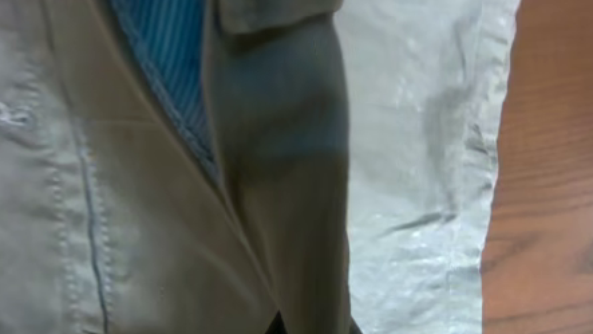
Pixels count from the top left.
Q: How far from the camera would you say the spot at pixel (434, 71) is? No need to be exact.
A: 23 cm
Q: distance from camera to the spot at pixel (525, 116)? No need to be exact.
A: 26 cm
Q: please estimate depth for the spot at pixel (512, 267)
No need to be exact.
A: 29 cm
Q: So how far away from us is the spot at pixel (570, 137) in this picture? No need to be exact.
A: 27 cm
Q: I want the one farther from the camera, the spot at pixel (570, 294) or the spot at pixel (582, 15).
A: The spot at pixel (570, 294)
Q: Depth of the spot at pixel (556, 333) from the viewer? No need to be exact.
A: 31 cm
